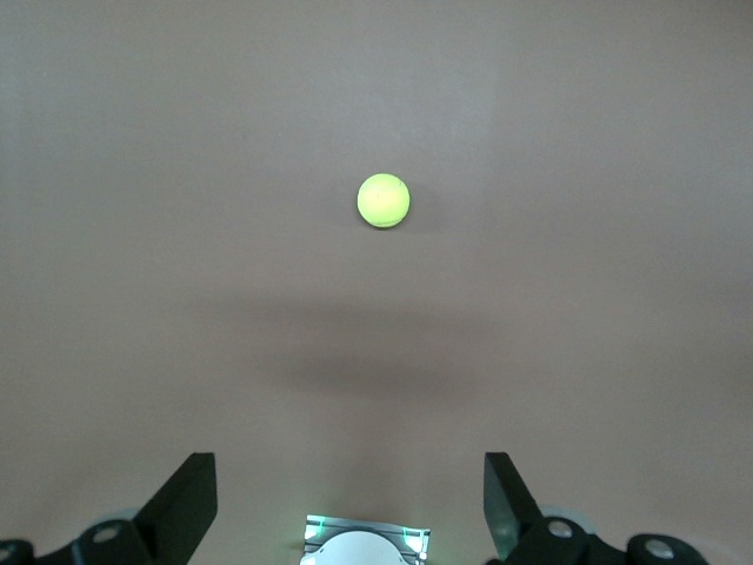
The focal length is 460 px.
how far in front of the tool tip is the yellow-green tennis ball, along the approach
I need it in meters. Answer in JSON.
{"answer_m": 0.41}
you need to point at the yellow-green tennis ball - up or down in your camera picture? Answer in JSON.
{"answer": "up"}
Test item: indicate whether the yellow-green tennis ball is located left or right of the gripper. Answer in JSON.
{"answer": "right"}
